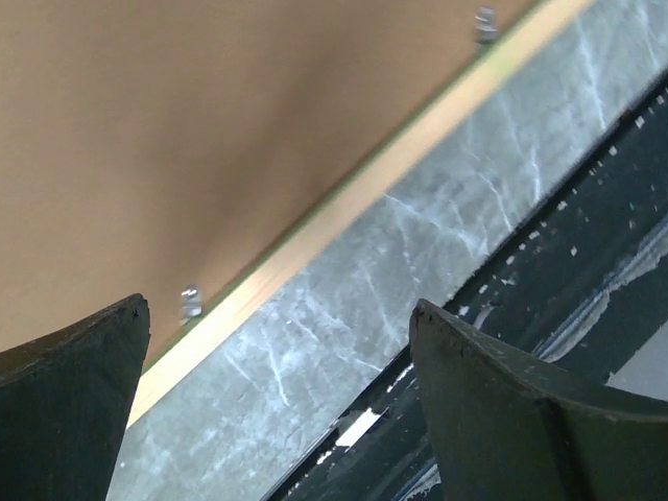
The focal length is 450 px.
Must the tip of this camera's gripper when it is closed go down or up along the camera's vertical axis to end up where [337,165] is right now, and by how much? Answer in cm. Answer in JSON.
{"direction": "up", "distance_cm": 6.1}

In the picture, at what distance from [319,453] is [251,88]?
0.689 feet

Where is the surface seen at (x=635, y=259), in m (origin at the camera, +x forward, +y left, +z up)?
(0.284, -0.181, -0.005)

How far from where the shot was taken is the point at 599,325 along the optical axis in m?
0.290

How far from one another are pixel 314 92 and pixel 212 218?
7.9 centimetres

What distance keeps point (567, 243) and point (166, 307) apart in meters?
0.228

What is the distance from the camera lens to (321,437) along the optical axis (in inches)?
10.56

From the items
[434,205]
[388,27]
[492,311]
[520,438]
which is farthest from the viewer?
[492,311]

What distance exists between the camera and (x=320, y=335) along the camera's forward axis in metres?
0.251

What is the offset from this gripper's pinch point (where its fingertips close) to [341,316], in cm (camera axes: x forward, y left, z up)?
(10.3, -2.2, -1.8)

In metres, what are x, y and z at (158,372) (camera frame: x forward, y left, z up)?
(0.220, 0.089, -0.061)

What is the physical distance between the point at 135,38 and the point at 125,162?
2.11 inches

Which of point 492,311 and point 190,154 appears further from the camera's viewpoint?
point 492,311

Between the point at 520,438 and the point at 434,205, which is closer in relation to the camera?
the point at 520,438

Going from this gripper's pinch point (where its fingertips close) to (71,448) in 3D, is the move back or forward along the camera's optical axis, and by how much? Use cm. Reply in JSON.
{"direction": "back", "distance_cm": 5.5}

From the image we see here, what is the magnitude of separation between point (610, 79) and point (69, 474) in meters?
0.298

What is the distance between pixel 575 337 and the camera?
0.936 feet

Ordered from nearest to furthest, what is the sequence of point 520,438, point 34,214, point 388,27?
point 520,438 → point 34,214 → point 388,27

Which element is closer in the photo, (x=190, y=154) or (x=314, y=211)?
(x=190, y=154)

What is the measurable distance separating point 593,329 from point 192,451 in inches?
9.92

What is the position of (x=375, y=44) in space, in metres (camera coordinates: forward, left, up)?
(0.218, -0.019, 0.099)

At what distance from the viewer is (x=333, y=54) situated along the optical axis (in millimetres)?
214

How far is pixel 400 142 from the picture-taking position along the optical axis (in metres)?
0.230

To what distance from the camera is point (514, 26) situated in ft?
0.765

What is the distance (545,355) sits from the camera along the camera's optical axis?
0.937 ft

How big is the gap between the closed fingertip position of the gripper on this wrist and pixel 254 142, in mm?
99

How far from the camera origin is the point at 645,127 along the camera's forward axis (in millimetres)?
267
